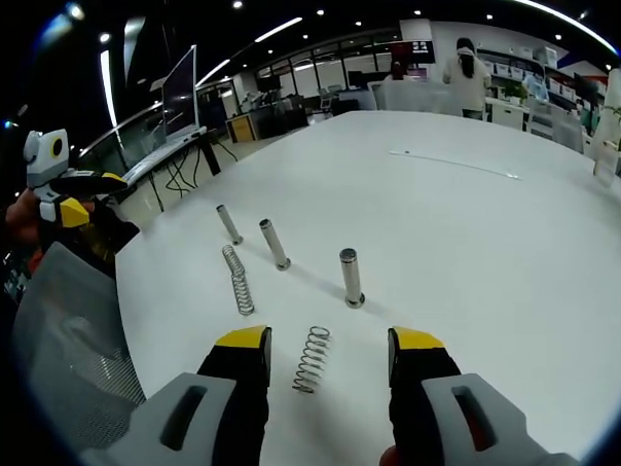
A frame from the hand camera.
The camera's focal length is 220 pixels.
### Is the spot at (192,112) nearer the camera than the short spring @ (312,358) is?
No.

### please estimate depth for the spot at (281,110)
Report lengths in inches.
Roughly 182 inches from the viewpoint.

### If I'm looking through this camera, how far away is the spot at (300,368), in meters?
Its depth is about 0.14 meters.

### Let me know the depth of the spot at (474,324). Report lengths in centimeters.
13 centimeters or so.

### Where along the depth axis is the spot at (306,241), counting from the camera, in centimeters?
Roughly 26 centimeters from the viewpoint.

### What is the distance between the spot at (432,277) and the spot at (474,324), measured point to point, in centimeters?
Best guess: 6 centimeters.

